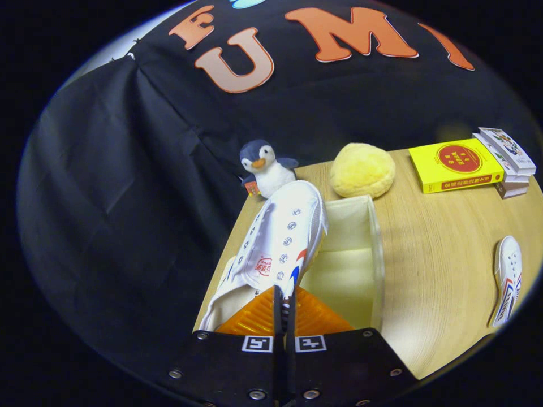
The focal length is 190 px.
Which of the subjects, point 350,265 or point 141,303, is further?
point 141,303

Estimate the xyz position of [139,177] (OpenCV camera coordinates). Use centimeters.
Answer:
(-58.5, -13.9, 66.5)

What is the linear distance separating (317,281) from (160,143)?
0.90 metres

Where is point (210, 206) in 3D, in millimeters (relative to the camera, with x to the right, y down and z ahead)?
(-308, 13, 904)

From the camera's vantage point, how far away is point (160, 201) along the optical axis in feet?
2.44

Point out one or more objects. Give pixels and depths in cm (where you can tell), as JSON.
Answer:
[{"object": "toy penguin", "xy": [265, 167], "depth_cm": 50.2}, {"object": "open storage box", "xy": [376, 249]}, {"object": "yellow plush ball", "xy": [362, 169], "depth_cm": 36.4}, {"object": "yellow book", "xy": [456, 165]}, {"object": "white shoe", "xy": [278, 243]}, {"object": "wooden worktop", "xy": [442, 271]}]

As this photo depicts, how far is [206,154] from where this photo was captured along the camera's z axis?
0.85 meters

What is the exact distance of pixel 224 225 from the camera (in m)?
0.97

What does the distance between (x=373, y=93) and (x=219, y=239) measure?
1027 millimetres

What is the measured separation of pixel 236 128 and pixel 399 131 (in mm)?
652

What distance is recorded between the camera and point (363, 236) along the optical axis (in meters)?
0.30

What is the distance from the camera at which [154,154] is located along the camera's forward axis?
0.73 meters

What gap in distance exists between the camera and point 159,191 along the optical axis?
74.4cm

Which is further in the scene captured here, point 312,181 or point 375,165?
point 312,181

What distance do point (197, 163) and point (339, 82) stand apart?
730 millimetres

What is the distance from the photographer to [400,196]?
380 mm

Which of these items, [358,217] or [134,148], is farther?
[134,148]

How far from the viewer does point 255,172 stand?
20.41 inches
